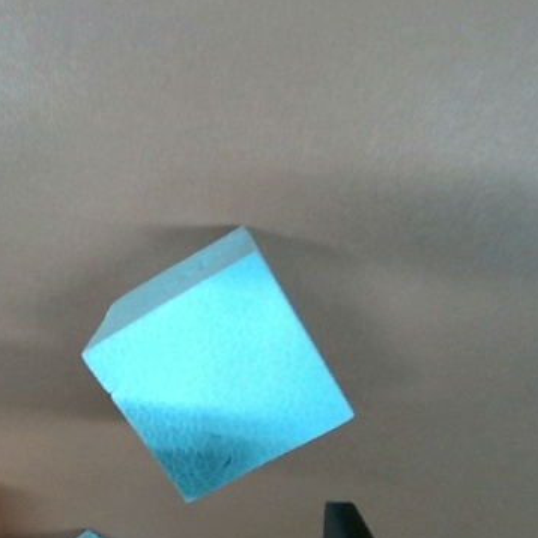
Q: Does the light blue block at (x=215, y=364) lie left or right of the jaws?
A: right
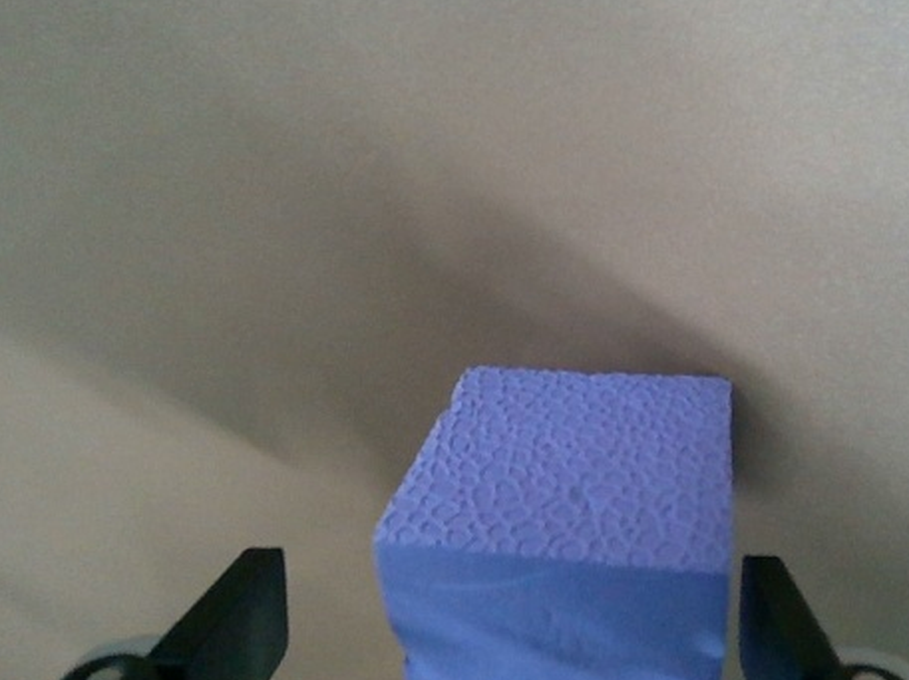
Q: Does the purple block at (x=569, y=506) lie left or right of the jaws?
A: right
